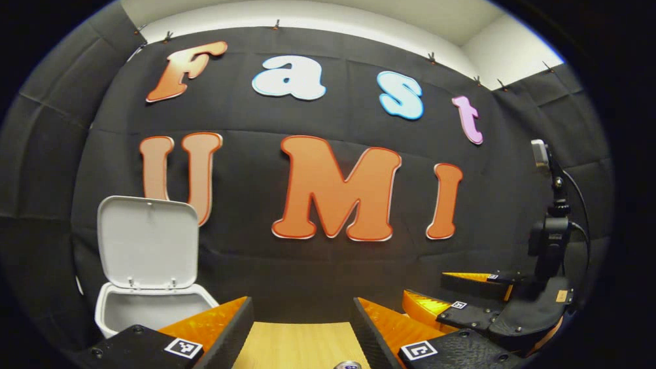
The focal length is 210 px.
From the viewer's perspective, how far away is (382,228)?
62.6 cm

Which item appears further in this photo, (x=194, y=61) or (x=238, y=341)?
(x=194, y=61)

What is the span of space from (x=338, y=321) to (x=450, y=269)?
1.664 ft

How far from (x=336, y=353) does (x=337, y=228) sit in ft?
1.49

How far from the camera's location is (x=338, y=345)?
47.5 centimetres

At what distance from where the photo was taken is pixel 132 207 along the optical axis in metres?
0.25

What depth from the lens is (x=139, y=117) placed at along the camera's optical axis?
20.11 inches

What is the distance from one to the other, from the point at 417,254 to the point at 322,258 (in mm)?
344

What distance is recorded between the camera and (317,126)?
624 mm

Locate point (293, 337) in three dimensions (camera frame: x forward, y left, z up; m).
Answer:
(0.506, 0.093, -0.565)

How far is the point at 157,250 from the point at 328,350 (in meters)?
0.58

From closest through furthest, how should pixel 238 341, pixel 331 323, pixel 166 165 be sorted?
pixel 238 341 < pixel 166 165 < pixel 331 323

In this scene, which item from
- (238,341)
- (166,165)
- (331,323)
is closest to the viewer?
(238,341)

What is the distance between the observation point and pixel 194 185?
51.1 centimetres

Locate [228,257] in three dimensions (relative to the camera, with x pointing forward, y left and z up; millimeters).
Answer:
(547, 299, -250)

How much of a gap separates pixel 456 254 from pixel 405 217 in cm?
33.8

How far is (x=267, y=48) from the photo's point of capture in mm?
633

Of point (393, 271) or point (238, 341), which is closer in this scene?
point (238, 341)

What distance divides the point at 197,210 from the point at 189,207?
203 mm

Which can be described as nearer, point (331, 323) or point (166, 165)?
point (166, 165)

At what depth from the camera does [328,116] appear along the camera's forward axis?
2.081 feet

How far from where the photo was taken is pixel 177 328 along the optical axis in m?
0.06

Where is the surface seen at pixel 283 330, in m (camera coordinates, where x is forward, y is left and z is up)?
(0.546, 0.136, -0.568)
